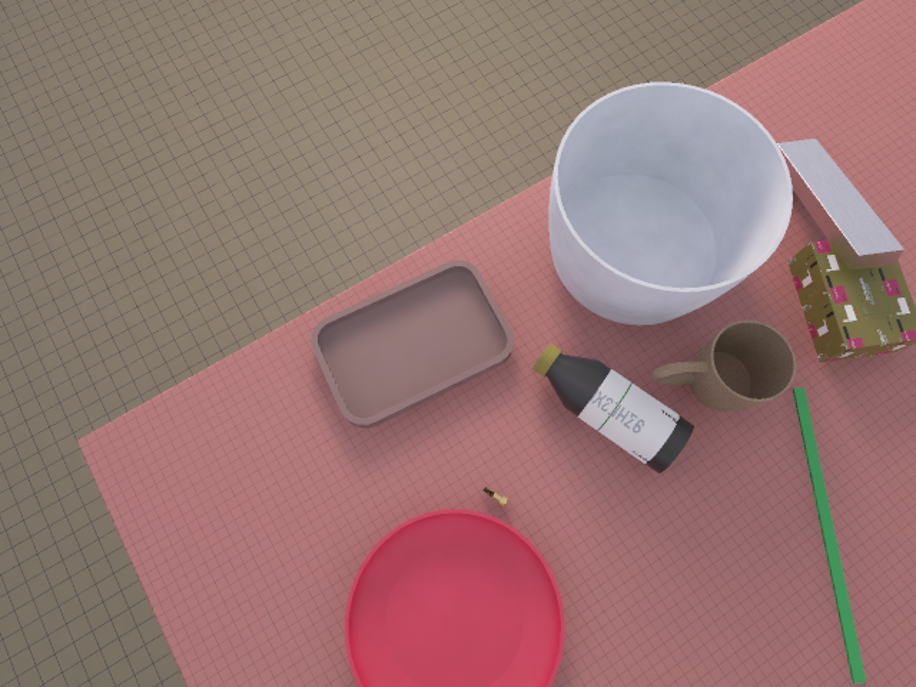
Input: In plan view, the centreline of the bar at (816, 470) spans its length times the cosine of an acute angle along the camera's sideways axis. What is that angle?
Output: roughly 87°
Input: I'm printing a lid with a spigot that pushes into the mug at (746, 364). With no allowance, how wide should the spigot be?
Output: roughly 68 millimeters
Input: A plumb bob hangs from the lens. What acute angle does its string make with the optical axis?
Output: roughly 17°
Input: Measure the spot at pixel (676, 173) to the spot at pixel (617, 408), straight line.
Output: roughly 271 millimeters
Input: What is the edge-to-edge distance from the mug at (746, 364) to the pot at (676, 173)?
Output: roughly 26 millimeters
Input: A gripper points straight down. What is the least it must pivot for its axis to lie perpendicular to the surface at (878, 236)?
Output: roughly 21°
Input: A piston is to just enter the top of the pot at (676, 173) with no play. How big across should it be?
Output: roughly 195 millimeters
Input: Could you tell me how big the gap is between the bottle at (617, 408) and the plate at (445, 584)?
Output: roughly 115 millimeters
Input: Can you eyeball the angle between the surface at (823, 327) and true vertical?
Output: roughly 0°
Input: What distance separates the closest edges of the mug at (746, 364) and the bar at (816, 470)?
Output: roughly 39 millimeters
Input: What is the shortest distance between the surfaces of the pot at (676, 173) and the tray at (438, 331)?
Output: roughly 69 millimeters
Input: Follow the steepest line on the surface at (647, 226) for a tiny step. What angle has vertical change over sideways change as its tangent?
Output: roughly 0°
